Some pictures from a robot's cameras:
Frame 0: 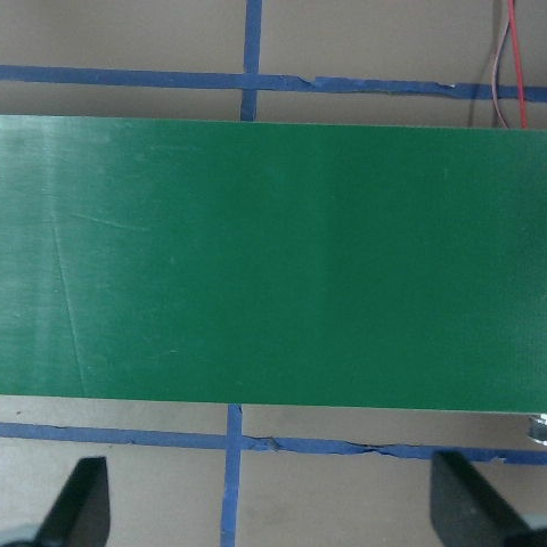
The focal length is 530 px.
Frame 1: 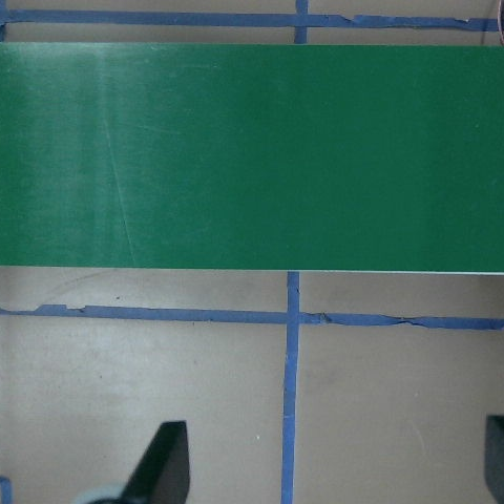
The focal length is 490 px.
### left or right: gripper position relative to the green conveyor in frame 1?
Left

